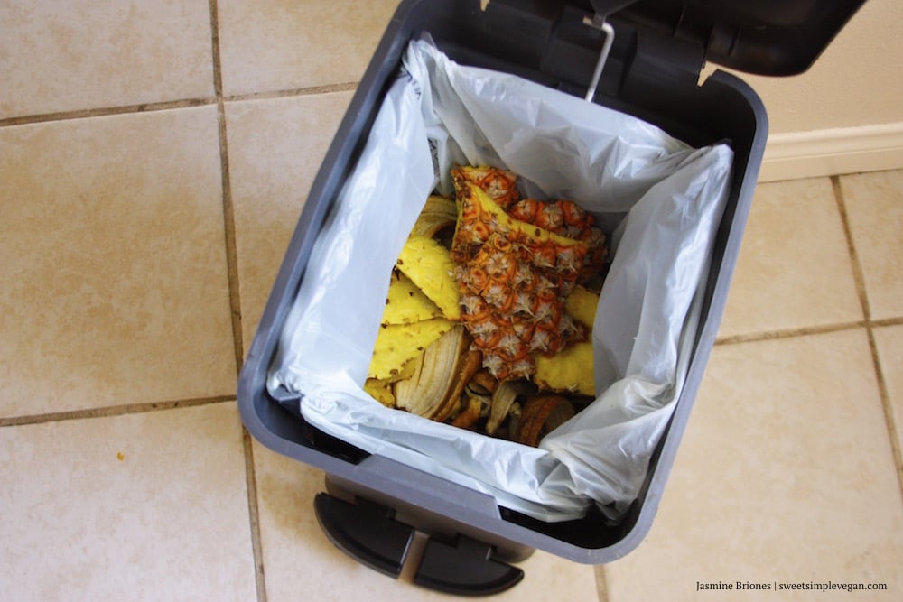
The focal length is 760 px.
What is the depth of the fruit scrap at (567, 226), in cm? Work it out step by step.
Opposite edges: (517, 200), (599, 279)
Physical size ≈ 8.9 cm
Size in pixels = √((599 - 517)² + (279 - 200)²) = 114 px
Depth = focal length × physical size / size in pixels = 760 × 8.9 / 114 = 59.3 cm
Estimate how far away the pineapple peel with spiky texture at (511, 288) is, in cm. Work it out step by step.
Opposite edges: (459, 172), (528, 377)
Physical size ≈ 16.5 cm
Size in pixels = √((528 - 459)² + (377 - 172)²) = 216 px
Depth = focal length × physical size / size in pixels = 760 × 16.5 / 216 = 58.1 cm
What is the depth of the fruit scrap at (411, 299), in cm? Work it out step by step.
Opposite edges: (382, 315), (443, 316)
Physical size ≈ 4.7 cm
Size in pixels = √((443 - 382)² + (316 - 315)²) = 61 px
Depth = focal length × physical size / size in pixels = 760 × 4.7 / 61 = 58.6 cm
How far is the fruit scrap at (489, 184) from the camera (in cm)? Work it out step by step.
Opposite edges: (450, 174), (520, 194)
Physical size ≈ 5.6 cm
Size in pixels = √((520 - 450)² + (194 - 174)²) = 73 px
Depth = focal length × physical size / size in pixels = 760 × 5.6 / 73 = 58.3 cm
